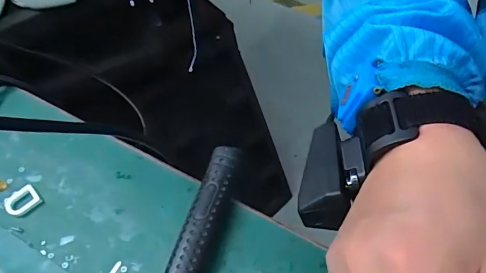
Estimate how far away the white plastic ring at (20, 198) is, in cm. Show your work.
Edge pixels: (7, 213), (36, 191)
Actual size: about 2.5 cm
Size in pixels = sqrt((36 - 7)^2 + (213 - 191)^2) = 36 px
Focal length: about 420 px
Distance from the camera = focal length * actual size / size in pixels = 420 * 2.5 / 36 = 29.2 cm
